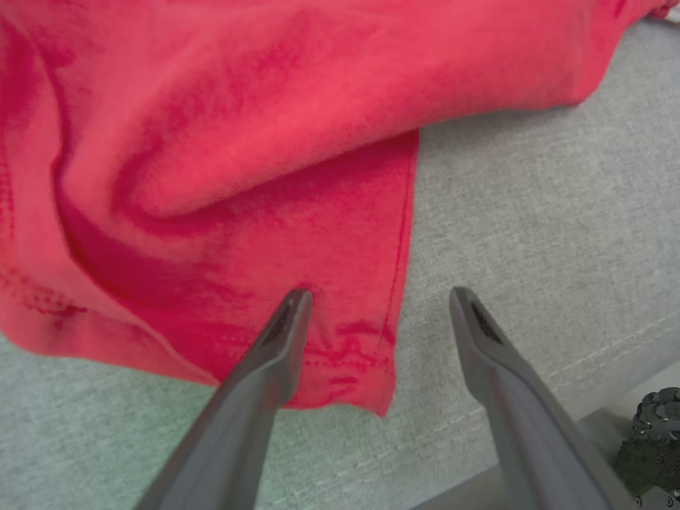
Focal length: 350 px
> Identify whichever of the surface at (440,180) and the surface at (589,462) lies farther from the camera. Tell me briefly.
The surface at (440,180) lies farther out.
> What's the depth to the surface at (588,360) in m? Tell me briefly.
Looks like 0.123 m.
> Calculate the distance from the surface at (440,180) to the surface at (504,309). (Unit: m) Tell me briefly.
roughly 0.052 m
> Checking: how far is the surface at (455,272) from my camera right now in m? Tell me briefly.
Around 0.119 m.
